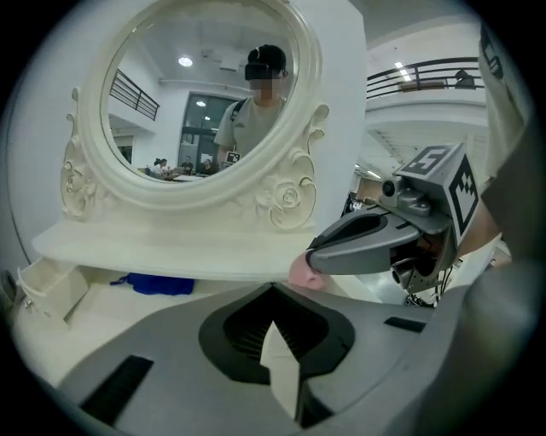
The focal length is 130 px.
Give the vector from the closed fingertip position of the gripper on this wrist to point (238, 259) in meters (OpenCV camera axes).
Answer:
(-0.065, 0.015, 0.089)

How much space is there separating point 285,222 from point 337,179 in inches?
8.46

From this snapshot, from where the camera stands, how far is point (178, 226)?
0.226m

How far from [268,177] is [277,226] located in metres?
0.114

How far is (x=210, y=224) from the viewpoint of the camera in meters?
0.249

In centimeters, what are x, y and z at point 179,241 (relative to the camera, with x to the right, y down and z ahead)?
(-17.4, 4.5, 20.5)

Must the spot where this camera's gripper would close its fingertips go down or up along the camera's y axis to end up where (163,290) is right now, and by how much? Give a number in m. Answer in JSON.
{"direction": "down", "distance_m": 0.083}

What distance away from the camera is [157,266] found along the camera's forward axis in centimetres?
13.5

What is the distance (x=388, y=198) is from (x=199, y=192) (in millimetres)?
278

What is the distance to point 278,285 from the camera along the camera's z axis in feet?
0.335

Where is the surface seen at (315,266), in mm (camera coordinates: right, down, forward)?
(39, 47, 115)

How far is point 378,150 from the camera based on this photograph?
3.001 meters

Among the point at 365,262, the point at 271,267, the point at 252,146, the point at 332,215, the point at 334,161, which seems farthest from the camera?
the point at 332,215

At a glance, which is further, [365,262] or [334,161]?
[334,161]

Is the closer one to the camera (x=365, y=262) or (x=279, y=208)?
(x=365, y=262)

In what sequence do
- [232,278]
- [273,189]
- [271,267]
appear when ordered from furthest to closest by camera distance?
1. [273,189]
2. [271,267]
3. [232,278]

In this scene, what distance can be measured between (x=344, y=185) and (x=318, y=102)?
0.843ft

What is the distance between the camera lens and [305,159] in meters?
0.261

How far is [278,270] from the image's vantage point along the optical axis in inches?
7.57

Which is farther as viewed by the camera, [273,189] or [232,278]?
[273,189]

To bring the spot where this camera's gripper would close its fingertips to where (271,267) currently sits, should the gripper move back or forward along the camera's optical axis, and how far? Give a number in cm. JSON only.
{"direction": "forward", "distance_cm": 8.7}

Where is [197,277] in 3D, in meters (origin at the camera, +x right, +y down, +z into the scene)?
(-0.105, 0.083, 0.153)

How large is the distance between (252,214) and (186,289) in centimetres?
19.9

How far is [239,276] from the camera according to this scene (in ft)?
0.554

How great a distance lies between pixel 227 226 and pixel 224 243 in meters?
0.045

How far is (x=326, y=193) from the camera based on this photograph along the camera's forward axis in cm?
35.5

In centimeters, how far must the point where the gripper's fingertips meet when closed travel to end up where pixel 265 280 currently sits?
8.3
